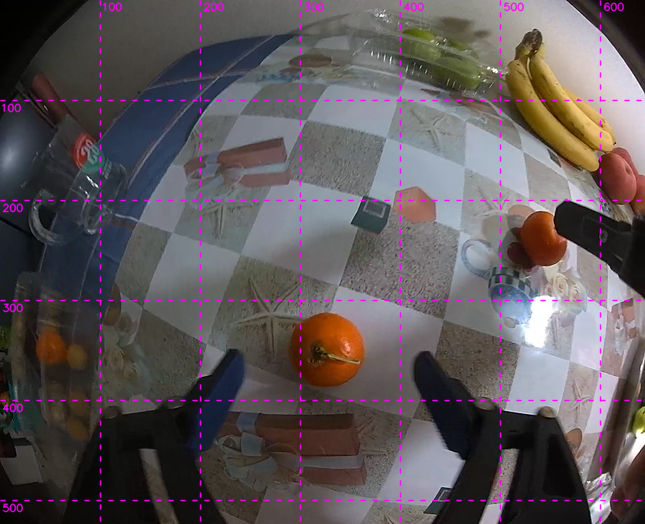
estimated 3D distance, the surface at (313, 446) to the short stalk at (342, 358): 66 mm
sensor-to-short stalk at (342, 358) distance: 104 mm
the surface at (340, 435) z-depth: 123 mm
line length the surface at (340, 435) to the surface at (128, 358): 165 mm
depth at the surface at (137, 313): 147 mm
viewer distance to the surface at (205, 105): 199 mm
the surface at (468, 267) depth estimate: 141 mm
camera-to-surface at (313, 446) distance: 121 mm
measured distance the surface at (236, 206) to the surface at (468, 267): 162 mm
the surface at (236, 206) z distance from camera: 160 mm
